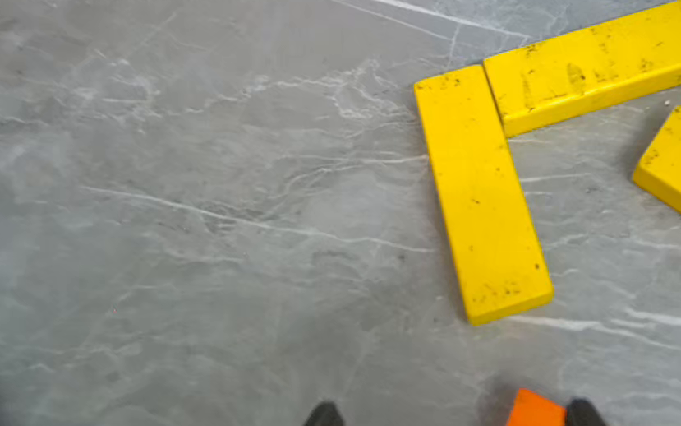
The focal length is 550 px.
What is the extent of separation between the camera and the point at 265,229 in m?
0.233

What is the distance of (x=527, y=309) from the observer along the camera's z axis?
0.190 meters

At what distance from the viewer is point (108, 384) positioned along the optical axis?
0.753ft

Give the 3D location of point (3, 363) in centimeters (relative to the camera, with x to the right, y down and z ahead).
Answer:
(-11.8, 4.8, 24.5)

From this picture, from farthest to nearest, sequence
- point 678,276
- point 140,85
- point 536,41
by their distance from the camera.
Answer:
1. point 140,85
2. point 536,41
3. point 678,276

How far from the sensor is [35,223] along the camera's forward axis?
0.266 metres

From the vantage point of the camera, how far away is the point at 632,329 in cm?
17.7

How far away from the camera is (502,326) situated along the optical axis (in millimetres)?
191

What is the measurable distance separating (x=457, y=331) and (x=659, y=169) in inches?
3.49

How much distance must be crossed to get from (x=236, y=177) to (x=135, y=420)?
0.086 m

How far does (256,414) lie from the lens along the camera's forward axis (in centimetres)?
20.9

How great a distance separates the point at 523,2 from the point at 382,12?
67 mm

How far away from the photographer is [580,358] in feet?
0.589

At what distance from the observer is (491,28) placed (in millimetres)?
235

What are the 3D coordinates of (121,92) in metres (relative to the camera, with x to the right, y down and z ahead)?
(-0.099, -0.055, 0.282)

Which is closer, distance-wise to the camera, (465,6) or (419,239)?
(419,239)

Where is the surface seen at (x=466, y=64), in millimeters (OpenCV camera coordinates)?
(56, -61, 232)

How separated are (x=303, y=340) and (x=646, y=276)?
12.2cm

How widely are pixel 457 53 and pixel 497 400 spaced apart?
0.133 m

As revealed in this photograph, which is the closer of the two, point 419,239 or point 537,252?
point 537,252

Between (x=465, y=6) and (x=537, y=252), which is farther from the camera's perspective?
(x=465, y=6)

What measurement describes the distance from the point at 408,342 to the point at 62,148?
0.179 m

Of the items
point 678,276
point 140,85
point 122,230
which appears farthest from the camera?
point 140,85
